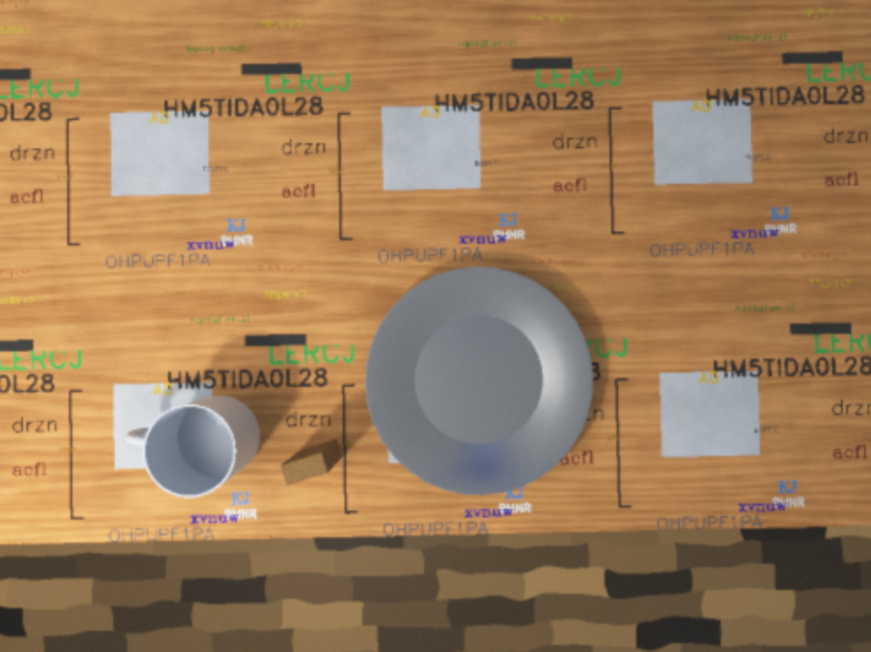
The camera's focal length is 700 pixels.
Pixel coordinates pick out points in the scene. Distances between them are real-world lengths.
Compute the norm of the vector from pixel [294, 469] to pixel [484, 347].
About 23.2 centimeters
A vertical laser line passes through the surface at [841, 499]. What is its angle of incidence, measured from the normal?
About 0 deg
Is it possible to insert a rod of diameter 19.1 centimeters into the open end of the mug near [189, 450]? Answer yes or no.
No
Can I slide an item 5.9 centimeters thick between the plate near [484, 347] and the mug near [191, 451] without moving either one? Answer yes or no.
Yes
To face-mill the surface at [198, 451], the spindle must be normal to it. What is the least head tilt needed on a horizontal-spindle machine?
About 90 deg
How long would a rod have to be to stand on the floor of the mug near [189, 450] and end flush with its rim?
About 7.3 centimeters
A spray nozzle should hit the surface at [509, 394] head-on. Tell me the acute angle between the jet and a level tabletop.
About 90 deg
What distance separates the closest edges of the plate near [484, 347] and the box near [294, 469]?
About 4.6 centimeters
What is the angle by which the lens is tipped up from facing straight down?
About 4 deg
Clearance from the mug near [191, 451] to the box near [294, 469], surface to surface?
About 4.4 centimeters
